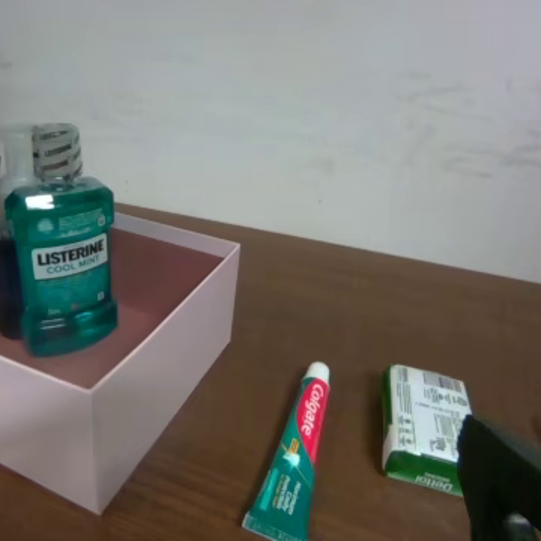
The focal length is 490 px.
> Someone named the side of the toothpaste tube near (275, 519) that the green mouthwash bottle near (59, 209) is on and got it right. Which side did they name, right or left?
Left
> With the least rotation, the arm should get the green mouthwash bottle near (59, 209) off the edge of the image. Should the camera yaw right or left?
Right
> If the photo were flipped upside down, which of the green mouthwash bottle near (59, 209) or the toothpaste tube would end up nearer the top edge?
The toothpaste tube
